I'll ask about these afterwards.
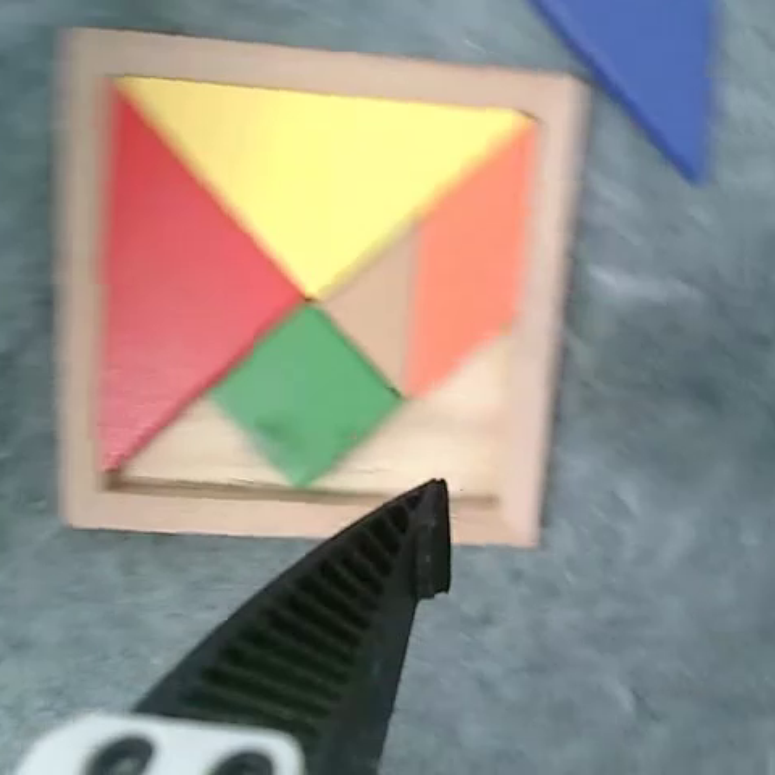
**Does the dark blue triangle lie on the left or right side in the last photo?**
Right.

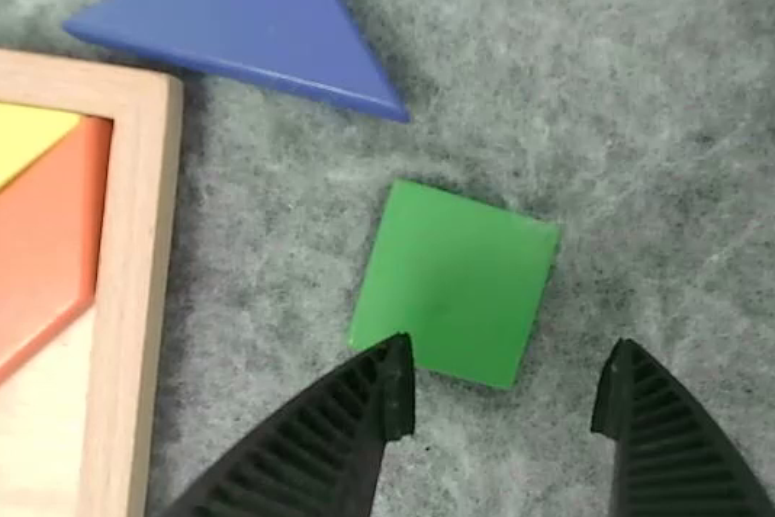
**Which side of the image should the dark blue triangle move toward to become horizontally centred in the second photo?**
Right.

